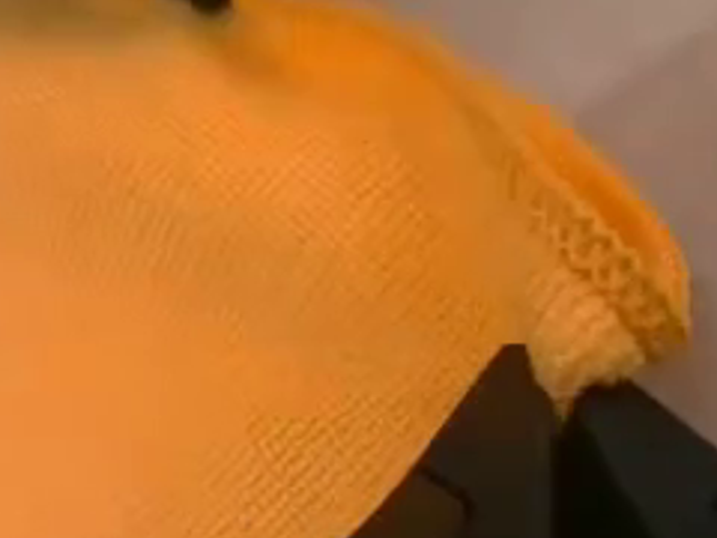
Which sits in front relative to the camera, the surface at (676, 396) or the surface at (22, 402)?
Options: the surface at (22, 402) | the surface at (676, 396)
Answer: the surface at (676, 396)
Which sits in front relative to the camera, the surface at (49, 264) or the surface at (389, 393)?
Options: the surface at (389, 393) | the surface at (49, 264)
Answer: the surface at (389, 393)
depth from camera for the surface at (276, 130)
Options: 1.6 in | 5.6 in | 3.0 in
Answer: 5.6 in
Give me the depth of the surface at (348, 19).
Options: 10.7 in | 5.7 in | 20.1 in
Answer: 5.7 in
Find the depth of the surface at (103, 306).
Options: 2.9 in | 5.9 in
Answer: 5.9 in
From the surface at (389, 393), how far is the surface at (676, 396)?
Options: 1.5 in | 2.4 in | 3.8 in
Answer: 1.5 in
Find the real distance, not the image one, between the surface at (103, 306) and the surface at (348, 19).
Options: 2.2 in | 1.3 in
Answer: 2.2 in
